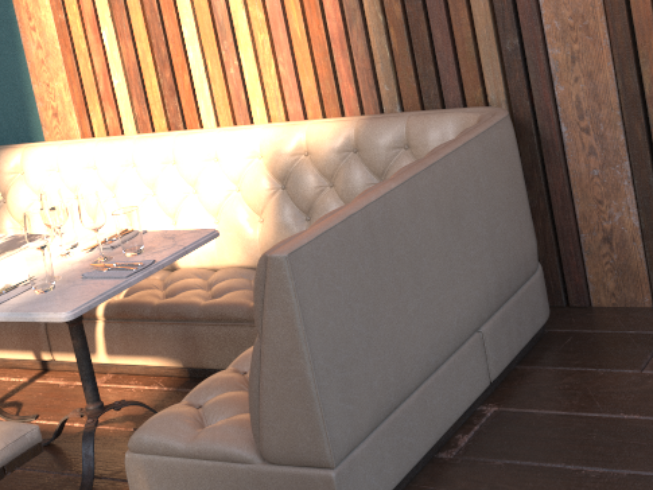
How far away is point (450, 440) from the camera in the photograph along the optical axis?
3898mm

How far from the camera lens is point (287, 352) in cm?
326

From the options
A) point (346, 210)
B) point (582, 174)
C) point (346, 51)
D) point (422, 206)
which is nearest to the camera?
point (346, 210)

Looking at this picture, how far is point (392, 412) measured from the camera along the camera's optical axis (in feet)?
11.8

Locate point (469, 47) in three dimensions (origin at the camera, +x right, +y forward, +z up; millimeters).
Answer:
(558, 4594, 766)

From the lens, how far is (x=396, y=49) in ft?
15.6

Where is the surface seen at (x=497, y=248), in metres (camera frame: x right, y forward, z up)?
(0.60, 4.17, -0.01)

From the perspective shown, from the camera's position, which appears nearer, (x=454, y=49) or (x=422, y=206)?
(x=422, y=206)

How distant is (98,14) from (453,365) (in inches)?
104

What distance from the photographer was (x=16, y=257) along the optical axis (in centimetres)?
451

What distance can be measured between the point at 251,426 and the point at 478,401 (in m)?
0.89

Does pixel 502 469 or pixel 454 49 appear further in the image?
pixel 454 49

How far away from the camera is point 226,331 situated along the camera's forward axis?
4.67m

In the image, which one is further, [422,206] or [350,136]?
[350,136]

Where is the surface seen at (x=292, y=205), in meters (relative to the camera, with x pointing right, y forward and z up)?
(-0.14, 4.97, 0.17)

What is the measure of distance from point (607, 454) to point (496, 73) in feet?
5.27

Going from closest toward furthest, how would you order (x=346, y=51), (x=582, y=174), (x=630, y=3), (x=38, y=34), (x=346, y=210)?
(x=346, y=210) → (x=630, y=3) → (x=582, y=174) → (x=346, y=51) → (x=38, y=34)

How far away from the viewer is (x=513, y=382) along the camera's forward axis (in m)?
4.21

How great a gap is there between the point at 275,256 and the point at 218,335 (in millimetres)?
1585

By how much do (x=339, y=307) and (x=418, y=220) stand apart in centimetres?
51

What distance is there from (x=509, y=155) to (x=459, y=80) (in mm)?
529

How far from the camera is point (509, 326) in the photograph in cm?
424

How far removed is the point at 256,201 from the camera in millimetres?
5050
